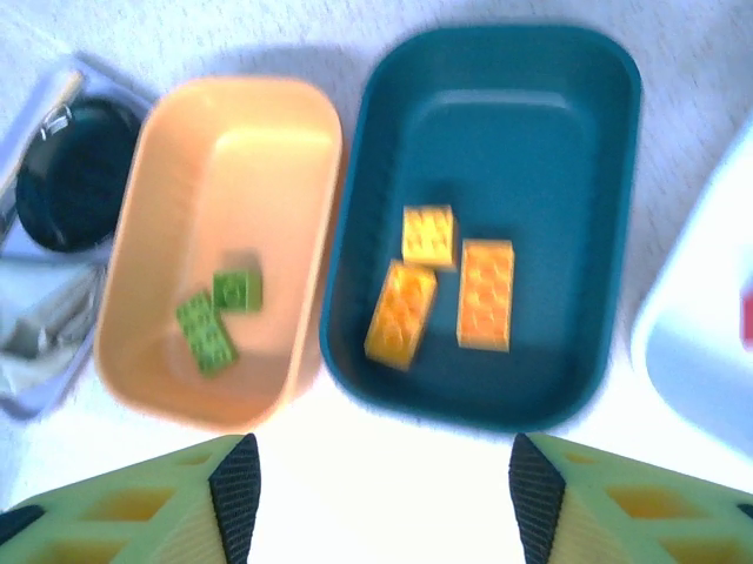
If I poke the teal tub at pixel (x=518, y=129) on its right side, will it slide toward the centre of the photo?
yes
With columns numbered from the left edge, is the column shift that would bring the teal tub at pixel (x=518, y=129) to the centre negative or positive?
negative
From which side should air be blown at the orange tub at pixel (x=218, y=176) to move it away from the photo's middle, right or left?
right
